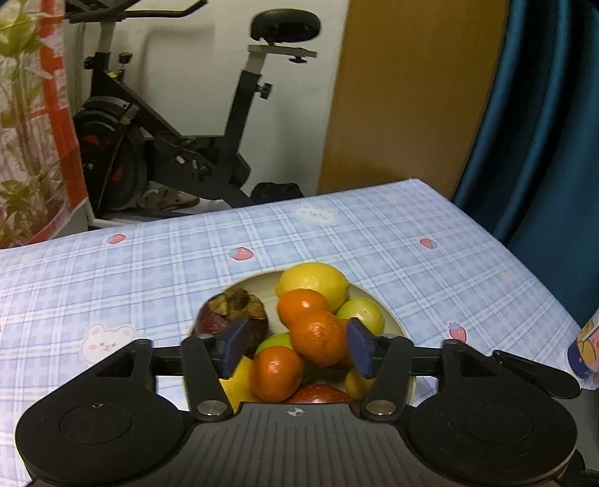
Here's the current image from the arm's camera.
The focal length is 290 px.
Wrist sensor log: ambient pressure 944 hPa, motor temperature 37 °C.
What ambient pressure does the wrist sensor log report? The reported ambient pressure is 944 hPa.
The checked desk located at column 148, row 264 — depth? Tell me briefly. 12.0 inches or so.
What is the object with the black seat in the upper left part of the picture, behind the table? It is a black exercise bike.
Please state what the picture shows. The picture shows a plate of assorted fruit on a table with a checked cloth, viewed from behind a black gripper.
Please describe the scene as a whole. A table covered with a pale blue and white checked cloth holds a plate piled with fruit, including orange, yellow and green pieces. A black two-fingered gripper is in the foreground in front of the plate. Behind the table are an exercise bike, a brown panel and a dark blue curtain.
